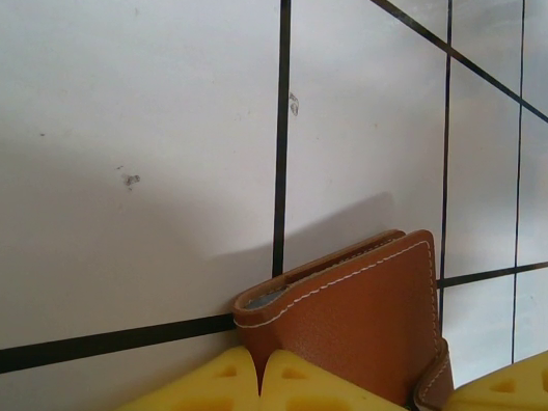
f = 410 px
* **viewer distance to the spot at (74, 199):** 7.1cm
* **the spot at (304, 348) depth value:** 9.3cm
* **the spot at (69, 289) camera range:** 7.0cm
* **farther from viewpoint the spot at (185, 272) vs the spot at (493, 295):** the spot at (493, 295)
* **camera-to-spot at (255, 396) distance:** 7.0cm
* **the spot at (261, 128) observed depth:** 10.3cm
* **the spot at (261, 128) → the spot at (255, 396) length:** 6.2cm
